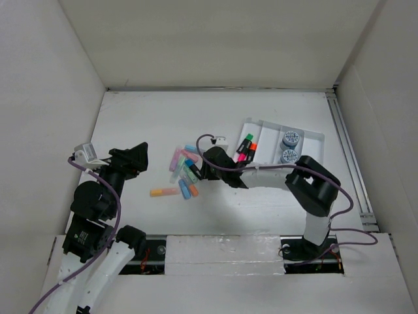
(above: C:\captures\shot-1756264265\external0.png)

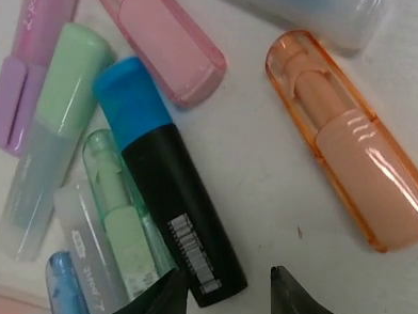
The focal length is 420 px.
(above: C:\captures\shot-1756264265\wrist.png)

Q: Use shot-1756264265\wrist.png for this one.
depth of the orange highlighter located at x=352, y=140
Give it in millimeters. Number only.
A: 139
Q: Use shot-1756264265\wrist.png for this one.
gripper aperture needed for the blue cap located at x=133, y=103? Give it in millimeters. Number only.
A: 23
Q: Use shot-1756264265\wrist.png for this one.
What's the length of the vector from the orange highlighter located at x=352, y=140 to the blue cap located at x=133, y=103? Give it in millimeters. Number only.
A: 87
